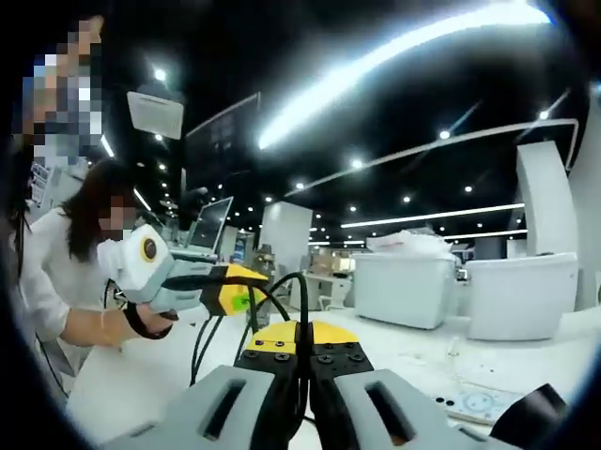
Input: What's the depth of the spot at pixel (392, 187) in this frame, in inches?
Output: Close to 163.4 in.
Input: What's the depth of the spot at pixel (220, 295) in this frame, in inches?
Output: Close to 6.8 in.
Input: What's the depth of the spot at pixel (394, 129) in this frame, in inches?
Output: Close to 98.0 in.
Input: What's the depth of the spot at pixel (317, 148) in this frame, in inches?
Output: Close to 132.2 in.
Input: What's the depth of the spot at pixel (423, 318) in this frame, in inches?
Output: Close to 21.7 in.
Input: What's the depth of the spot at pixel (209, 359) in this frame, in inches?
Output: Close to 10.2 in.
